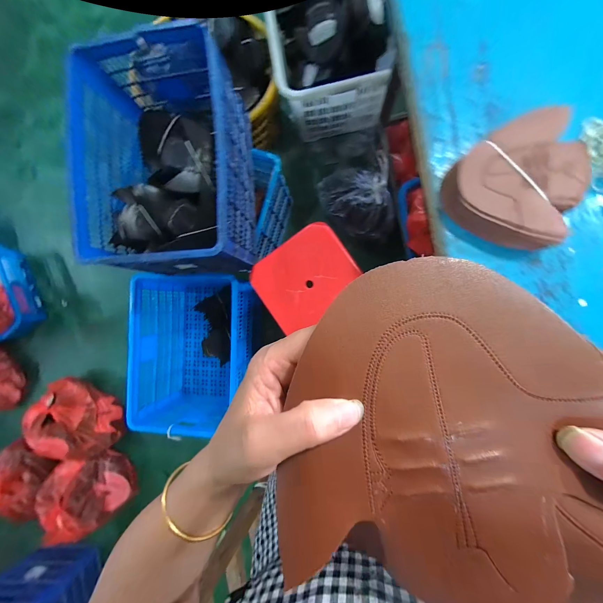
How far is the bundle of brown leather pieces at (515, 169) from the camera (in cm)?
43.5
